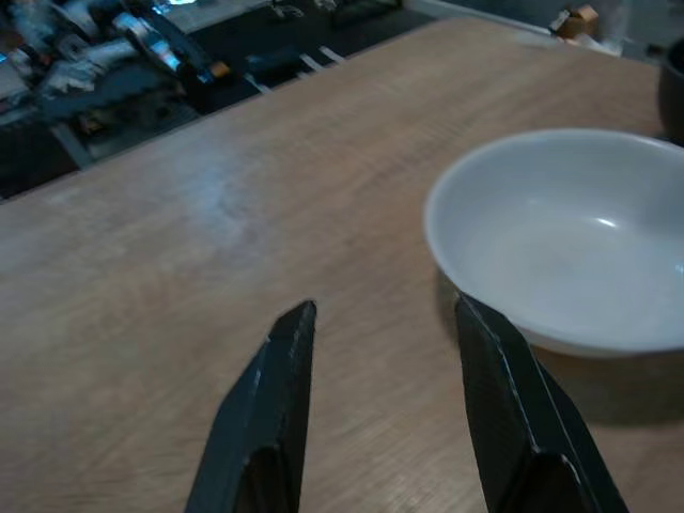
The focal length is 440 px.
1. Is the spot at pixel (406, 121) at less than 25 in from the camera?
Yes.
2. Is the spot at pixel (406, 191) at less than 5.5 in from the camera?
No.
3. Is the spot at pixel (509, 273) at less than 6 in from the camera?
No.
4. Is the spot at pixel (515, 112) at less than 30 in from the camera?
Yes.
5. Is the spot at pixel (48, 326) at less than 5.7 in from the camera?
No.
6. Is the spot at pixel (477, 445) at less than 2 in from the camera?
No.
